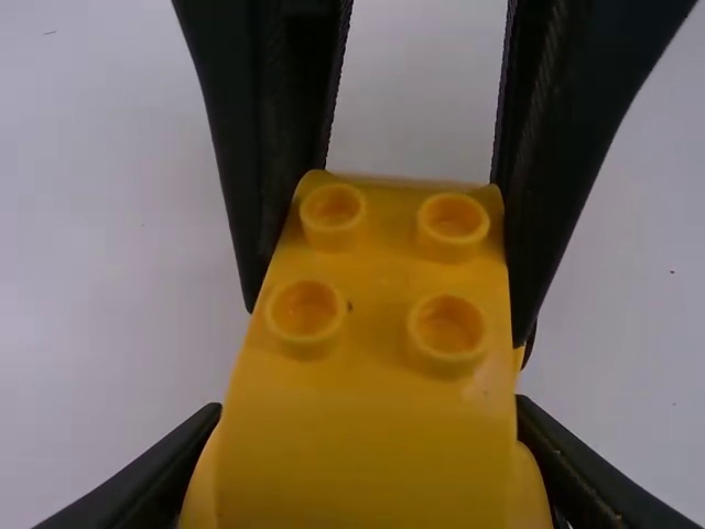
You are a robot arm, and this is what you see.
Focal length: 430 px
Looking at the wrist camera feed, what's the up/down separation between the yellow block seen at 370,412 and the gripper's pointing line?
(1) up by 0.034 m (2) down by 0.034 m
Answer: (1)
